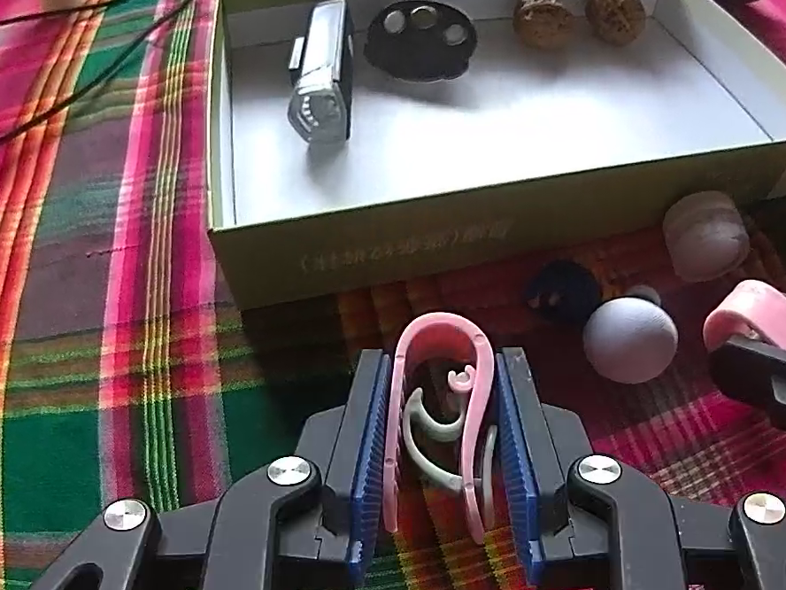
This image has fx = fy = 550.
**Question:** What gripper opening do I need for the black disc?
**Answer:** 1.8 in

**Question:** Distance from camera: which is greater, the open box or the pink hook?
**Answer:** The open box

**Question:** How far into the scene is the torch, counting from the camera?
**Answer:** 6.9 in

